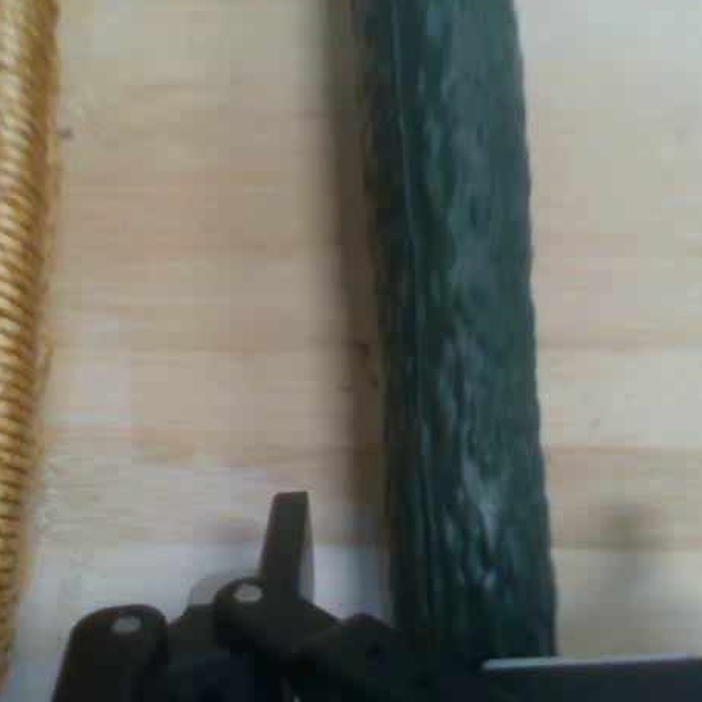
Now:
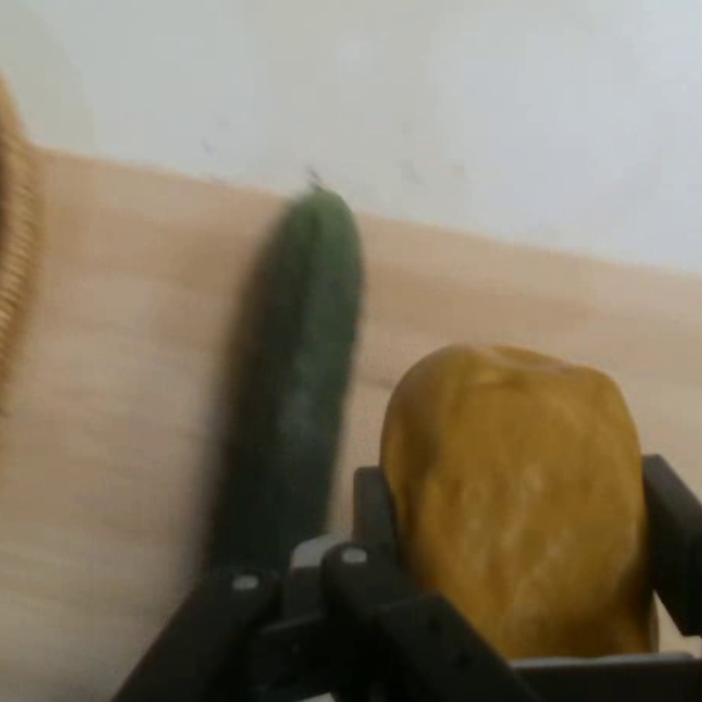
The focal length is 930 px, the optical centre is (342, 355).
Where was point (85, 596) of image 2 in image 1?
[228, 337]
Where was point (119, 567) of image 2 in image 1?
[262, 294]
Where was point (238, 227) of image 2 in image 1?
out of view
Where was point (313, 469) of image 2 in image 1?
[497, 100]
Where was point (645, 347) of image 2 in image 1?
out of view
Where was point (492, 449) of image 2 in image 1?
out of view
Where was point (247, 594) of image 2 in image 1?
on the gripper
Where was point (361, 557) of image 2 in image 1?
on the gripper
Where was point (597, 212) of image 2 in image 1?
out of view
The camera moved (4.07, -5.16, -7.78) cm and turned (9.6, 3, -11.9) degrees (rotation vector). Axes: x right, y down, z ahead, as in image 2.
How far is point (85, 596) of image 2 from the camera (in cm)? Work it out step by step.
Same point in image 1: (228, 337)
Lens distortion: small
Without the rotation = (228, 337) rotated by (-9.6, -3, 11.9) degrees = (167, 464)
Disparity in y = 464 − 596 = -132 px
Pixels from centre = 464 − 355 = 109 px
Depth = (focal length × move down − pixels from centre × move ahead) / disparity = (930 × (-5.16) − 109 × (-7.78)) / (-132) = (-4798.8 − (-848.02)) / (-132) = -3950.78 / (-132) = 29.9 cm
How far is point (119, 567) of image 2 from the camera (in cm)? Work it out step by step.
Same point in image 1: (262, 294)
Lens distortion: small
Without the rotation = (262, 294) rotated by (-9.6, -3, 11.9) degrees = (211, 429)
Disparity in y = 429 − 567 = -138 px
Pixels from centre = 429 − 355 = 74 px
Depth = (focal length × move down − pixels from centre × move ahead) / disparity = (930 × (-5.16) − 74 × (-7.78)) / (-138) = (-4798.8 − (-575.72)) / (-138) = -4223.08 / (-138) = 30.6 cm
